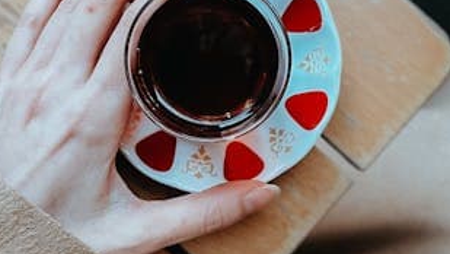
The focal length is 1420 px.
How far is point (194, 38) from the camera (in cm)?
54.4
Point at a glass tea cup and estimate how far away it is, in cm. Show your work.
Pixel: (207, 59)
Edges: (125, 43), (289, 75)
Size in the image = sqrt((289 - 125)^2 + (75 - 43)^2) = 167 px
Real size ≈ 6.3 cm
Depth = focal length * real size / size in the image = 1420 * 6.3 / 167 = 53.6 cm
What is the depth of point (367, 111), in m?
0.552
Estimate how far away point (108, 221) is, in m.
0.542
